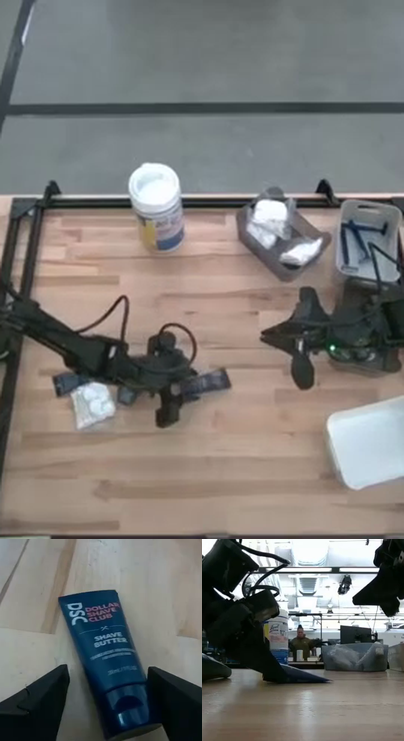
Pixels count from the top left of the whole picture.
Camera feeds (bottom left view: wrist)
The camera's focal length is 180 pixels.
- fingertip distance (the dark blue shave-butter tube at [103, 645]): 1in
